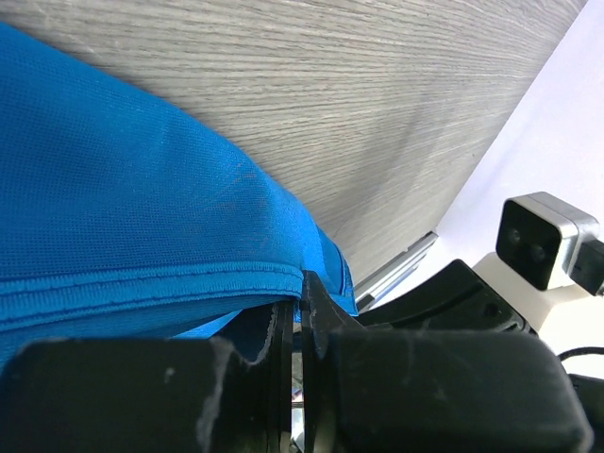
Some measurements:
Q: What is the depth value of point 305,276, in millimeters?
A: Roughly 130 millimeters
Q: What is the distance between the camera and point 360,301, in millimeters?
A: Roughly 447 millimeters
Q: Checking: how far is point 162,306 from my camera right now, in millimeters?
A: Roughly 85 millimeters
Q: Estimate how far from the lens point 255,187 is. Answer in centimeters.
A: Roughly 11.5 centimeters
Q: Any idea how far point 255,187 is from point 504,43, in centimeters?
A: Roughly 25.4 centimeters
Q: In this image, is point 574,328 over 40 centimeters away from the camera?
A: No
